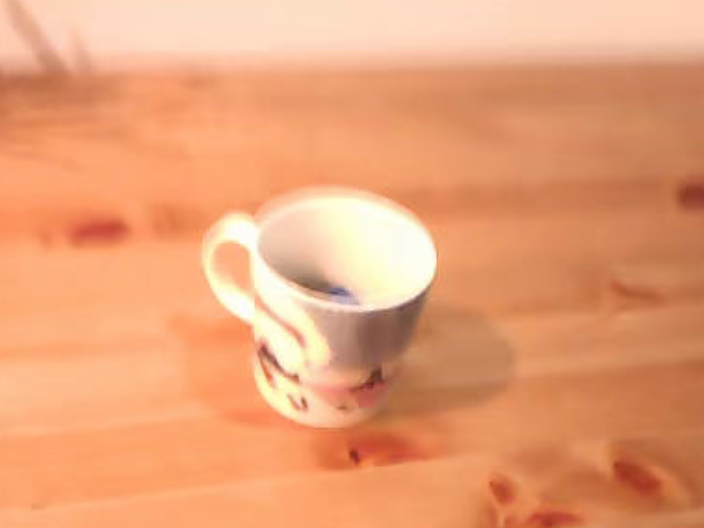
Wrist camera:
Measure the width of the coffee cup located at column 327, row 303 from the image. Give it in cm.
8.8 cm
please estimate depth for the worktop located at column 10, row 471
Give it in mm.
371 mm
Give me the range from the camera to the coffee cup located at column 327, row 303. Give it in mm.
344 mm
